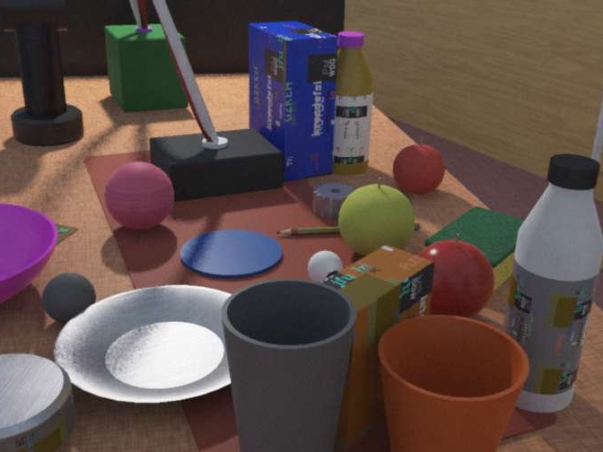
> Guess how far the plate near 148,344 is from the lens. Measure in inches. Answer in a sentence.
Looking through the camera, the plate near 148,344 is about 22.1 inches away.
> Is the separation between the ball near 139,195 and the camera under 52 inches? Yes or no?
yes
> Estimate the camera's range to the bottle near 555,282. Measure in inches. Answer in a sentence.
The z-distance from the camera to the bottle near 555,282 is 18.1 inches.
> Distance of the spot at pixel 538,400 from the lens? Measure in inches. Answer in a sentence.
The distance from the camera to the spot at pixel 538,400 is 19.6 inches.
